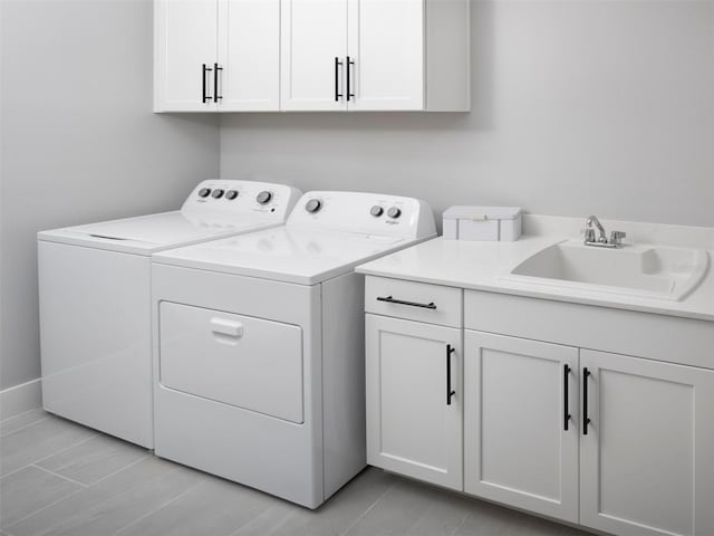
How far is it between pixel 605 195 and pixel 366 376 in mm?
1091

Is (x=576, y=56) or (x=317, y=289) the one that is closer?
(x=317, y=289)

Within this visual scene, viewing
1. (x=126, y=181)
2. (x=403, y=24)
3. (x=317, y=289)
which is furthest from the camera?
(x=126, y=181)

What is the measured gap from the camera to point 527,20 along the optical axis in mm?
2596

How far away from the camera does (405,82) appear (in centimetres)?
252

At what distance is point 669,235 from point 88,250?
209 centimetres

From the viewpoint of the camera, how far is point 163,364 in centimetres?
249

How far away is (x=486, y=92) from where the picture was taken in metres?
2.71

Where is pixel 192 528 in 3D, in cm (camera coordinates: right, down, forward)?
(-49, 78, 211)

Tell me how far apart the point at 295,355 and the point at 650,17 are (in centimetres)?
163

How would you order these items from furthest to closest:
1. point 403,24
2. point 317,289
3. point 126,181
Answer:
1. point 126,181
2. point 403,24
3. point 317,289

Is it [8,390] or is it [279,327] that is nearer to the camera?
[279,327]

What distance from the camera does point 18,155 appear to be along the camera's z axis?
272 centimetres

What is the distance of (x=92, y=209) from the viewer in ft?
9.88

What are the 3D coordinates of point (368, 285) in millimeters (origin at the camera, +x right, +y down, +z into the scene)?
(37, 54, 2217)

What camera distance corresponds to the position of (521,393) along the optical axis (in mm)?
1995

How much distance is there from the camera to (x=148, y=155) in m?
3.23

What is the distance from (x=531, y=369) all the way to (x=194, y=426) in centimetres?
118

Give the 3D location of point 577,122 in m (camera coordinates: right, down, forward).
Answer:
(0.80, -0.53, 2.55)

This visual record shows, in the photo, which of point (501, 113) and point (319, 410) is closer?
point (319, 410)

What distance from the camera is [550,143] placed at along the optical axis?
8.57ft

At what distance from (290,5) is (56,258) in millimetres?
1347

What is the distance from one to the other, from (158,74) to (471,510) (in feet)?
7.49
